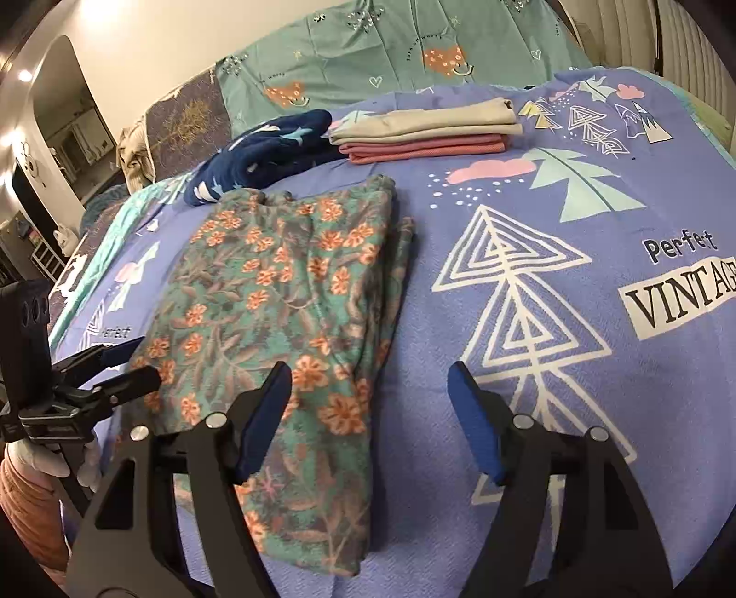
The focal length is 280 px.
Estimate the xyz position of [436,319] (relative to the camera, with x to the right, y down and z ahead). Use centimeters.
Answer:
(3.8, 1.5, 15.6)

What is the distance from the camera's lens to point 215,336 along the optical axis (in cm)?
15.9

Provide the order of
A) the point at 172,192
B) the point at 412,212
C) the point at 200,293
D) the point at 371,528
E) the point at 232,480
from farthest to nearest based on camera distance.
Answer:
the point at 172,192 > the point at 412,212 > the point at 200,293 > the point at 371,528 > the point at 232,480

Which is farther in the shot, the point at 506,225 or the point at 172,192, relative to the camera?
the point at 172,192

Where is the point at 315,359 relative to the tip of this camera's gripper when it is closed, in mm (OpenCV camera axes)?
(-27, -4, 3)

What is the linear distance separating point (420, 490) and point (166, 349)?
0.182m

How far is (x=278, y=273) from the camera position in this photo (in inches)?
7.56

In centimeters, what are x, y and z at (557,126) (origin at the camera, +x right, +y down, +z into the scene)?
(36.2, -31.7, 38.2)

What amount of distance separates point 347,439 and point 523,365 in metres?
0.091

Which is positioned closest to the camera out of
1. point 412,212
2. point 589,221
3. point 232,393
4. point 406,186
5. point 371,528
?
point 371,528

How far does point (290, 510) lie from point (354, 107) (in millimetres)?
761

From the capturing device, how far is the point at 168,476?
54 mm

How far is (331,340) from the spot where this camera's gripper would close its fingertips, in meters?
0.025

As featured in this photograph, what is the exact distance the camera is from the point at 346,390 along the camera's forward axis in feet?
0.389

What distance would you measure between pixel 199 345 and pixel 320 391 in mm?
96

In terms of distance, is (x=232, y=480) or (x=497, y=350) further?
(x=497, y=350)

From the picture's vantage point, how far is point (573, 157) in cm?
20.4

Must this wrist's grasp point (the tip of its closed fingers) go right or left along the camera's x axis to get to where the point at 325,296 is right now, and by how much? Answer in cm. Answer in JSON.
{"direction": "left", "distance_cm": 2.6}

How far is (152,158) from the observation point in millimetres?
992

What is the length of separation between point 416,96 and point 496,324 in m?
0.640

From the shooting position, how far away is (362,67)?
0.750 m

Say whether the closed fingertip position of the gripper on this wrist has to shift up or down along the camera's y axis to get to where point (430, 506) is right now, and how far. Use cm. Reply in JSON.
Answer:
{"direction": "down", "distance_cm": 5.8}

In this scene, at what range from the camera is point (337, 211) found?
0.670 feet

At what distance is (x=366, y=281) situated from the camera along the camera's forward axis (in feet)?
0.503

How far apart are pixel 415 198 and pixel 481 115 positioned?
0.464 ft

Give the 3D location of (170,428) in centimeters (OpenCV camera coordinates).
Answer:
(-12.2, 8.4, 12.8)

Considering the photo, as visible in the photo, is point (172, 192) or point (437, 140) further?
point (172, 192)
